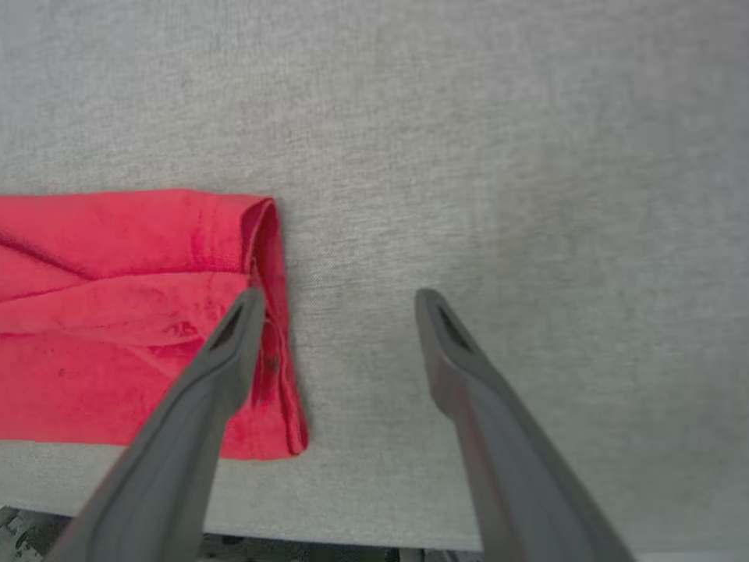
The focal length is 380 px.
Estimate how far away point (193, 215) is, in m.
0.15
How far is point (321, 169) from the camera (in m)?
0.15
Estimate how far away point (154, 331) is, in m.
0.15
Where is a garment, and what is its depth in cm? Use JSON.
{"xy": [31, 307], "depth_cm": 16.5}
